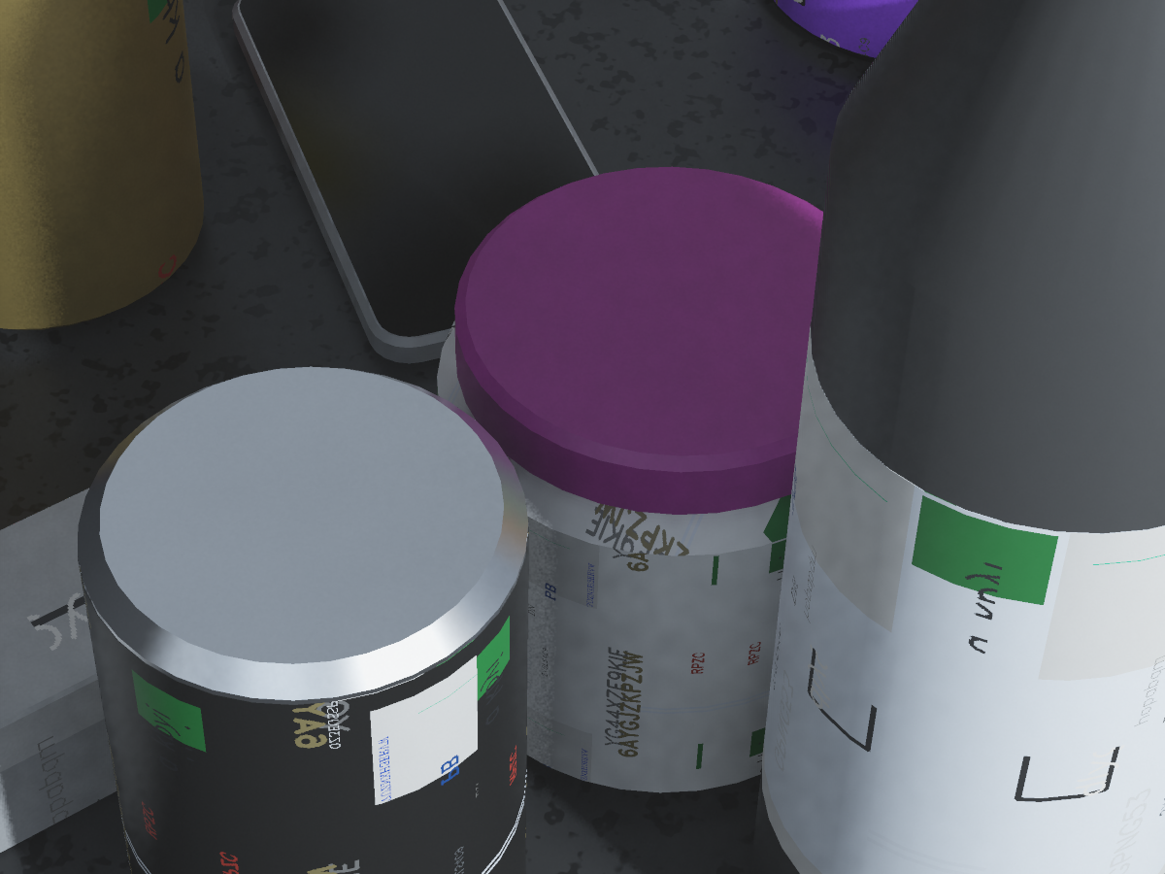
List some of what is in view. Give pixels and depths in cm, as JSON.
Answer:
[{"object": "can", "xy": [312, 631], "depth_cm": 42.7}]

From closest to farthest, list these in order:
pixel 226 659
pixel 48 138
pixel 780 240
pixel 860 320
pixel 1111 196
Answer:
1. pixel 1111 196
2. pixel 860 320
3. pixel 226 659
4. pixel 780 240
5. pixel 48 138

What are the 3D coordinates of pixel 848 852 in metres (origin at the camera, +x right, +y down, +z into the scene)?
(0.045, 0.071, 0.464)

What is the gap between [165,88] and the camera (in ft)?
1.981

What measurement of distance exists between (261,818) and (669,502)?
9.2cm

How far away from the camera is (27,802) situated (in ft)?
1.721

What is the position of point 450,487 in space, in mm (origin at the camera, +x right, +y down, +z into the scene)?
(-22, 8, 450)

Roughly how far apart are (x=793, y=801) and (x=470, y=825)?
5.6cm

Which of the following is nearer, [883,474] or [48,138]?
[883,474]

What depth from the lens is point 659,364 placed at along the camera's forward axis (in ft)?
1.610

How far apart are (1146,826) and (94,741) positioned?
0.660ft

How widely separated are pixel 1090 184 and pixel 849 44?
35.2 cm

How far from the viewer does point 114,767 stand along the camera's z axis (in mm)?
475

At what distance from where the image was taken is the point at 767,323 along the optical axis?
499 millimetres

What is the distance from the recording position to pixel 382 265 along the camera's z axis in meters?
0.638

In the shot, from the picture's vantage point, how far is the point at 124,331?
632mm

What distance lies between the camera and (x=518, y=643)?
45.5 centimetres

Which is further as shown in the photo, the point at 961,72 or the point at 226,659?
the point at 226,659
